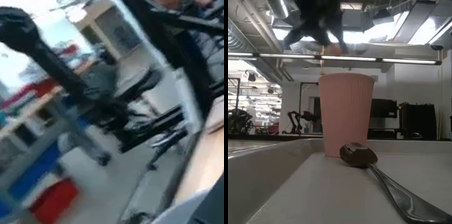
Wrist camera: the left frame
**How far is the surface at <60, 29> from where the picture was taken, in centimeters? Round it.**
538 cm

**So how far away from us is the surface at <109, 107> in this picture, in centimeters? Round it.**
94 cm

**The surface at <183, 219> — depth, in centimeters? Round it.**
48 cm

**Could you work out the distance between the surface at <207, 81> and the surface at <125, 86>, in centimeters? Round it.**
244 cm

